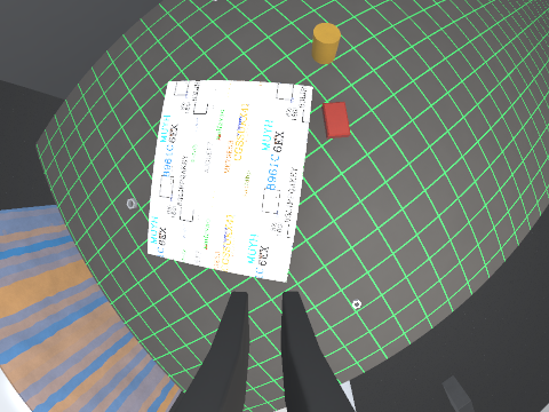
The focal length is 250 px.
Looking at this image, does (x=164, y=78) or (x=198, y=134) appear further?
(x=164, y=78)

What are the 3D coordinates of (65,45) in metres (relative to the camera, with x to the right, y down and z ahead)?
(-0.465, -0.368, 0.341)

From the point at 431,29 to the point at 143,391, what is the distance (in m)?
0.900

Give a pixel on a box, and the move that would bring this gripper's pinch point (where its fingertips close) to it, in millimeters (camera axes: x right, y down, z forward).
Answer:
[229, 175], offset (-44, -71, 175)

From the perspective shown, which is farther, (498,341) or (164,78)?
(498,341)

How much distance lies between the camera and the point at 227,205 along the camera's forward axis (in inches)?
10.14

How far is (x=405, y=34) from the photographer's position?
24.5 centimetres

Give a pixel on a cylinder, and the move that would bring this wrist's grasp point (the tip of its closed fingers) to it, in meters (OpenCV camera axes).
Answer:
(325, 42), offset (0.056, -0.203, 0.132)

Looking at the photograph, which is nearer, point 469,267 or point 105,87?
point 469,267

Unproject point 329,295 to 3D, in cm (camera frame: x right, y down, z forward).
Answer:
(6.6, 10.6, 28.0)

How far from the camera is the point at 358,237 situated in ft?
0.891

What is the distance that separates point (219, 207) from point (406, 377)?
1.753 metres

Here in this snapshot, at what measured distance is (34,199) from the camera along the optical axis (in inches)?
54.84

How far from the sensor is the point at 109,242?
302 mm

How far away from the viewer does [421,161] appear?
25.8 cm

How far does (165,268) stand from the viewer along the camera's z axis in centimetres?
29.6

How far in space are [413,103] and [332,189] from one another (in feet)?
0.488

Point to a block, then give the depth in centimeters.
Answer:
[335,120], 24.8 centimeters

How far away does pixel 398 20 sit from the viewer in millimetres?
244

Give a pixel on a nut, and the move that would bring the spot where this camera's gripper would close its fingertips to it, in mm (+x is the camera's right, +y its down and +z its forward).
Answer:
(129, 203), offset (-186, -43, 211)

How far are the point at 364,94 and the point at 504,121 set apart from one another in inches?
9.03
